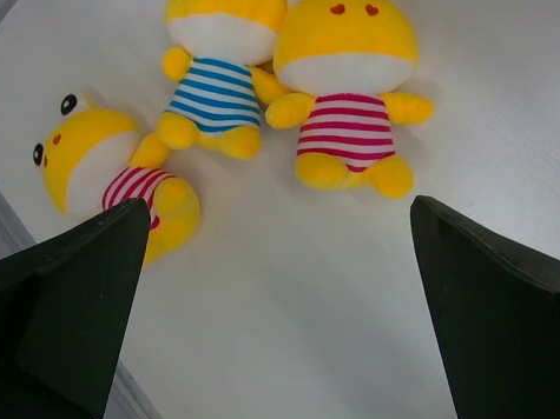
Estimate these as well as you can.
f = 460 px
If I draw an arrow from the blue-striped toy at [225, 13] to the gripper, does it point left or right?
[A] right
[B] left
-> [A] right
To come at the blue-striped toy from its side facing the gripper, should you approach it from its right or left, in the camera's view?
[A] left
[B] right
-> [B] right
